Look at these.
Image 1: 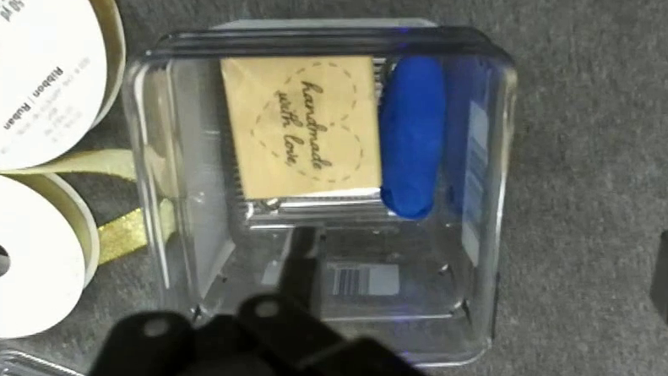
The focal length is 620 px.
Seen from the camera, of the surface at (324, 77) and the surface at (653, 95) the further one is the surface at (653, 95).
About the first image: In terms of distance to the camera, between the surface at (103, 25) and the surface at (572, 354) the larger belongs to the surface at (572, 354).
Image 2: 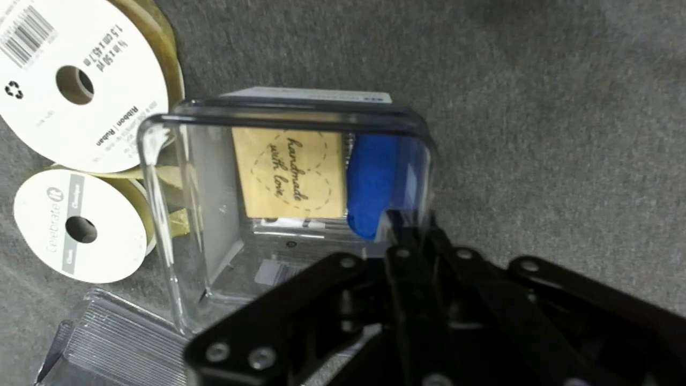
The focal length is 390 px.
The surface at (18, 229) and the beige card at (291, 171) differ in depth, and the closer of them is the beige card at (291, 171).
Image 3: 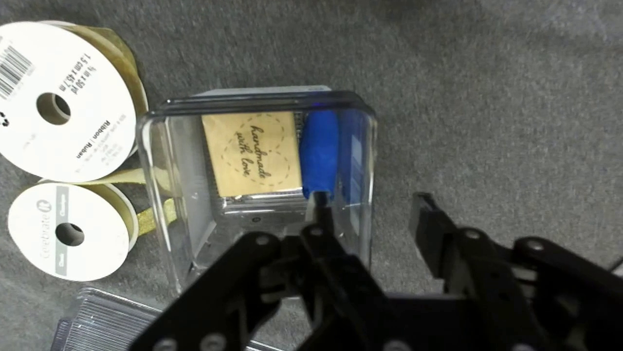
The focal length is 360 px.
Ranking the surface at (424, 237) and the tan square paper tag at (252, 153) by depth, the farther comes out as the tan square paper tag at (252, 153).
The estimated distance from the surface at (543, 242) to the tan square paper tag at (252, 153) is 0.143 metres.
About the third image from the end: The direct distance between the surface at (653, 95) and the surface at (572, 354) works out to 0.140 metres.
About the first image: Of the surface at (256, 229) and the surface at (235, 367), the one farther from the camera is the surface at (256, 229).
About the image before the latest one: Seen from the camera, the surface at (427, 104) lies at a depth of 0.220 metres.
